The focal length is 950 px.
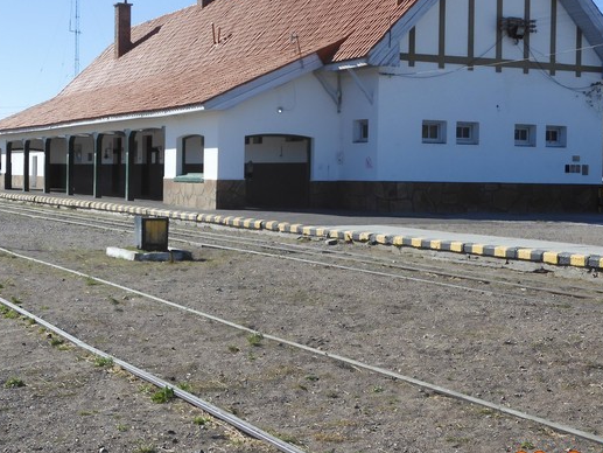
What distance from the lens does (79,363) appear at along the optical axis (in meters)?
8.19

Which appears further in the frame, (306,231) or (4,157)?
(4,157)

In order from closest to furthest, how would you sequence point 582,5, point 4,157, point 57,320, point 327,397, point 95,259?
point 327,397, point 57,320, point 95,259, point 582,5, point 4,157

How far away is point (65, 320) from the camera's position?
10335mm

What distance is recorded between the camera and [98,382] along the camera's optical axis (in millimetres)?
7554

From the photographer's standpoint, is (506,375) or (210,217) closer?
(506,375)

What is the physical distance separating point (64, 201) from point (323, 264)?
944 inches

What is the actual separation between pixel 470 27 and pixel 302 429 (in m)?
26.0

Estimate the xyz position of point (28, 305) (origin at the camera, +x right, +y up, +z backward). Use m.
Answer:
(-3.27, -0.95, -11.31)

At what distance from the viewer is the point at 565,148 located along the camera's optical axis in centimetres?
3323

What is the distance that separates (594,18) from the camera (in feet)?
106

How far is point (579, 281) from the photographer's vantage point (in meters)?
15.2

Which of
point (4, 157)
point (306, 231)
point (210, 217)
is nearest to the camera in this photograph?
point (306, 231)

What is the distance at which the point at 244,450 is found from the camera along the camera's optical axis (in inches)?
231

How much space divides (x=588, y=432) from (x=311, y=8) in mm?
29968

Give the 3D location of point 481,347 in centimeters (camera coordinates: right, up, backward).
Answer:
(172, -116, -928)

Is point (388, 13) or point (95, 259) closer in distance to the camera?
point (95, 259)

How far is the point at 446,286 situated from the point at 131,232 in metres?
11.6

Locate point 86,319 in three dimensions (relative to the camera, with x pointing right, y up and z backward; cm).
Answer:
(-237, -102, -1045)

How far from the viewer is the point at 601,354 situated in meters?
8.96

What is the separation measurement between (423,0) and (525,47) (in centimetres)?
488

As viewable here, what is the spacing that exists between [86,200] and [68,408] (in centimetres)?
3236

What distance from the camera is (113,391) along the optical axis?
286 inches
